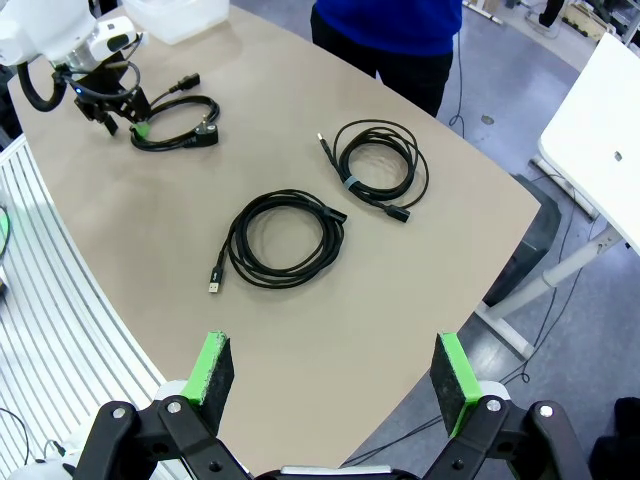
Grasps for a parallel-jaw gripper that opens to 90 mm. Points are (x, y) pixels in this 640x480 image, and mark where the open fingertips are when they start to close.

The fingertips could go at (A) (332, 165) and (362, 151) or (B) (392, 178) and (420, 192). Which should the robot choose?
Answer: B

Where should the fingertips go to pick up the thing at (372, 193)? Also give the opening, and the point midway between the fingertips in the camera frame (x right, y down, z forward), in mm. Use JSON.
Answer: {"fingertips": [[399, 166], [422, 159]], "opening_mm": 46, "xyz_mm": [141, -134, 548]}

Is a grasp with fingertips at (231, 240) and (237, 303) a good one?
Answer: No

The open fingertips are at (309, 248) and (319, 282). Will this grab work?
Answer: Yes

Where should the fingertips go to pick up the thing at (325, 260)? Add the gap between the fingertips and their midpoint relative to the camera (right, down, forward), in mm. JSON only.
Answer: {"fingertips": [[279, 265], [280, 298]], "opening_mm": 45, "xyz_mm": [-54, 43, 460]}

